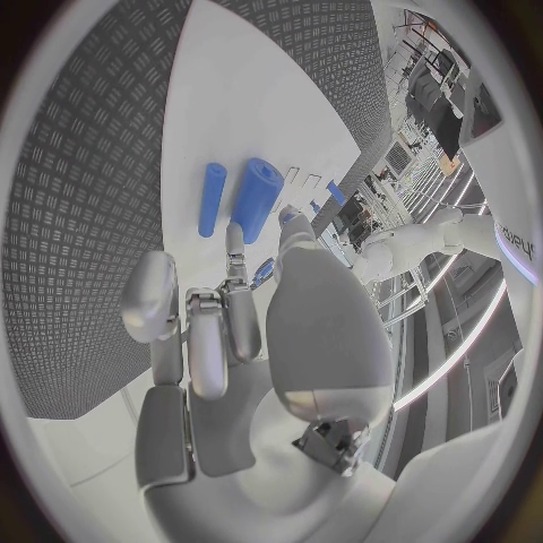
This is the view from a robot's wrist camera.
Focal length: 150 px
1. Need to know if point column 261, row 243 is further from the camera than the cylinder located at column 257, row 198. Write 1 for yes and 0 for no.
1
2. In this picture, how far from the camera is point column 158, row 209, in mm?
Roughly 93 millimetres.
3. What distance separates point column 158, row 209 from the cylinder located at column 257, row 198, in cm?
About 7.6 centimetres.
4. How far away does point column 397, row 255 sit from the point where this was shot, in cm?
Close to 34.1 centimetres.
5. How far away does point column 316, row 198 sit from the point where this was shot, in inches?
10.9 inches from the camera.
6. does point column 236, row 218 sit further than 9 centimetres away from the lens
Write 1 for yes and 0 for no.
1
